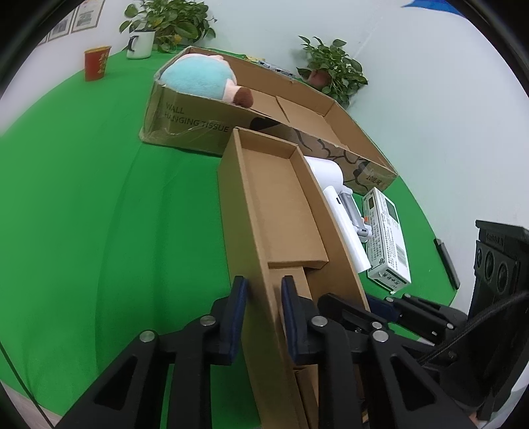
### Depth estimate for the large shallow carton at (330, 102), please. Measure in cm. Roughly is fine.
52 cm

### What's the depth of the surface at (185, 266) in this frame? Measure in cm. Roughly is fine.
16 cm

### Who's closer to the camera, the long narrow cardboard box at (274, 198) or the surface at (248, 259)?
the surface at (248, 259)

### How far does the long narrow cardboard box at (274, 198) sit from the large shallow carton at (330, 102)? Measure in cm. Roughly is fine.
53 cm

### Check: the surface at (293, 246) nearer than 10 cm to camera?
no

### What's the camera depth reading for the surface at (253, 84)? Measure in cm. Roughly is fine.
45 cm

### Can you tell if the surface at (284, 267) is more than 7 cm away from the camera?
yes

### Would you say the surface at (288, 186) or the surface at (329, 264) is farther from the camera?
the surface at (288, 186)

